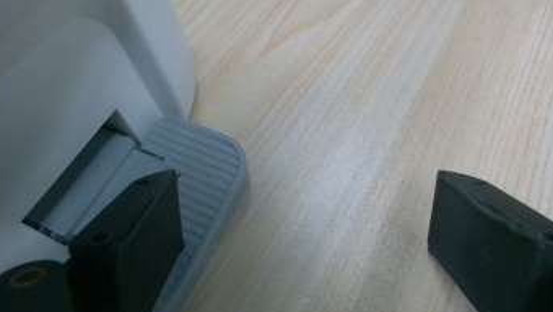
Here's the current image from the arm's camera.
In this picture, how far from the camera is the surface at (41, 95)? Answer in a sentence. In camera coordinates, the surface at (41, 95) has a depth of 8.5 centimeters.
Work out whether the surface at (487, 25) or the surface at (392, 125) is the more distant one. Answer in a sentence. In terms of distance to the camera, between the surface at (487, 25) and the surface at (392, 125) the larger belongs to the surface at (487, 25).
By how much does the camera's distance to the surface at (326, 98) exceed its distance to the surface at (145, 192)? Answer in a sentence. The surface at (326, 98) is farther from the camera than the surface at (145, 192) by 6.4 centimeters.
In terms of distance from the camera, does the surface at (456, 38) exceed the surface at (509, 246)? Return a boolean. True
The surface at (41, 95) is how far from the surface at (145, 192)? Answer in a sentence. The surface at (41, 95) lies at a distance from the surface at (145, 192) of about 3.6 centimeters.
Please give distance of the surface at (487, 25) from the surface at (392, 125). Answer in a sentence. Measured in 3D, the distance from the surface at (487, 25) to the surface at (392, 125) is 7.3 centimeters.
